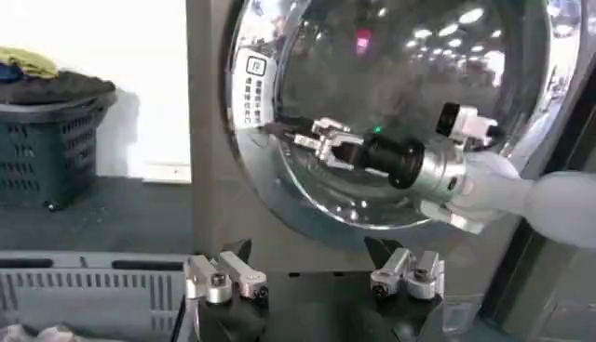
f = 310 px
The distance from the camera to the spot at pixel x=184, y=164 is 0.827 m.
